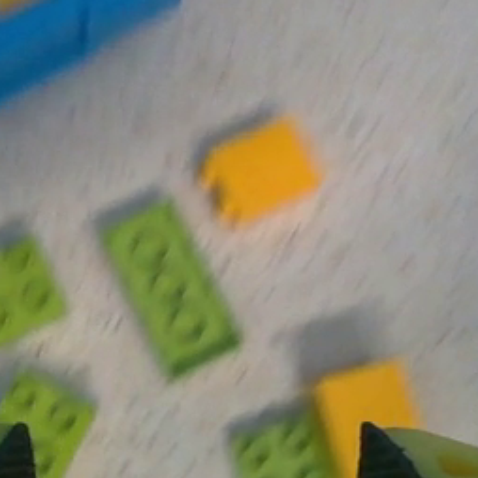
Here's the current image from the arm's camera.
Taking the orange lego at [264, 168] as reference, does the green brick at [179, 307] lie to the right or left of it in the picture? Left
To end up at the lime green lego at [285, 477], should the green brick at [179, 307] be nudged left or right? Right
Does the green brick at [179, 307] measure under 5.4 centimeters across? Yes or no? Yes
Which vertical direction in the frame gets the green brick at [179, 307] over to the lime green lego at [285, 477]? Down
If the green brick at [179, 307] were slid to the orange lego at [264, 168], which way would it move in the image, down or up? Up
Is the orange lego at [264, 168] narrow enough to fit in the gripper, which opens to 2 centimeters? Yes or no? No
